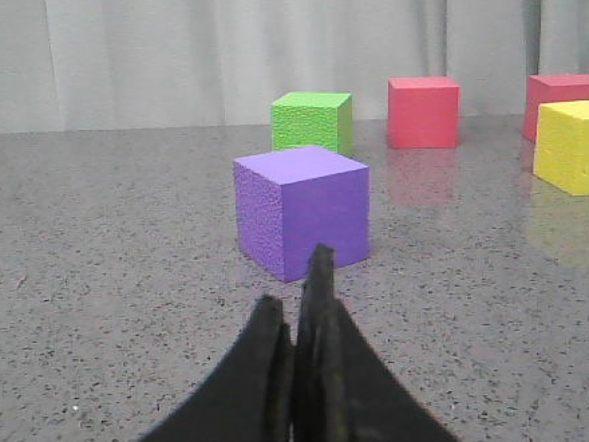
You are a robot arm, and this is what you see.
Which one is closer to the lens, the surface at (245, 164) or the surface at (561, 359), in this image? The surface at (561, 359).
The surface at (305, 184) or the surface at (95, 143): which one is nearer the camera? The surface at (305, 184).
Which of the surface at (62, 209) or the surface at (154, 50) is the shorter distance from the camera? The surface at (62, 209).
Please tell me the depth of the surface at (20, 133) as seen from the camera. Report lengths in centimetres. 74.4 centimetres.
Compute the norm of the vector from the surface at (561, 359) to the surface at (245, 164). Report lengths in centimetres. 19.9 centimetres.
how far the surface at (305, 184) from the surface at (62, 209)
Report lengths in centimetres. 23.2 centimetres.
